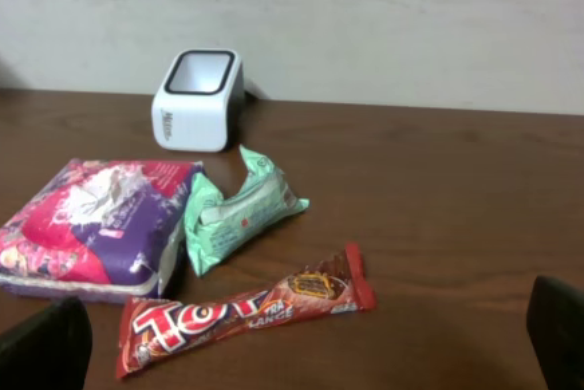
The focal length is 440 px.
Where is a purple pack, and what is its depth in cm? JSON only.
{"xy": [89, 241], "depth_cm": 28.8}
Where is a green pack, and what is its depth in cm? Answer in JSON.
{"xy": [223, 223], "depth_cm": 32.7}
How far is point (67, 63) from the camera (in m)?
0.66
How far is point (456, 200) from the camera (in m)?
0.41
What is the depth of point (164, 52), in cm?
61.7
